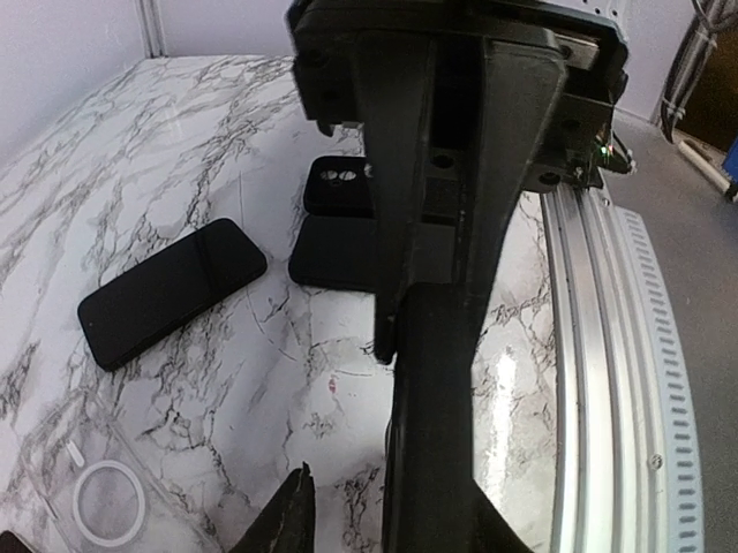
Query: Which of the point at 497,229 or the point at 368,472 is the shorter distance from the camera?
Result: The point at 497,229 sits closer.
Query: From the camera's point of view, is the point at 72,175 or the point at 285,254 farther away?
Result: It's the point at 72,175.
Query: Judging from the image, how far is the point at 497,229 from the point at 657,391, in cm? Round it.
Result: Close to 26 centimeters.
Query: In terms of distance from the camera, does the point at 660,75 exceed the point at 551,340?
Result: Yes.
